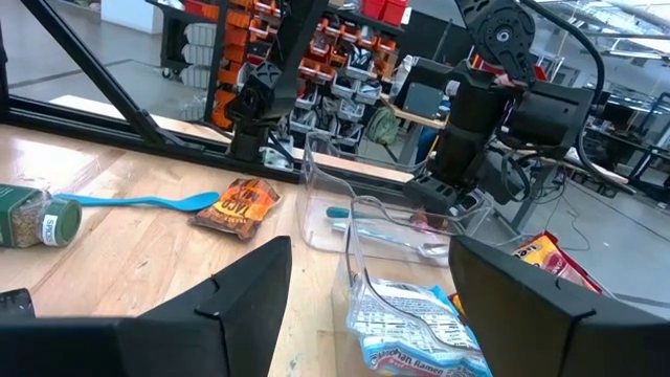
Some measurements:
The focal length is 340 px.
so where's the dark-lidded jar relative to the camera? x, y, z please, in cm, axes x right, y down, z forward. (-26.1, 2.5, 29.4)
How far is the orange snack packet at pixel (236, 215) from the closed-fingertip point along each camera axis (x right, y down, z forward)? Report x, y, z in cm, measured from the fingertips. (-13.8, 1.4, 31.9)
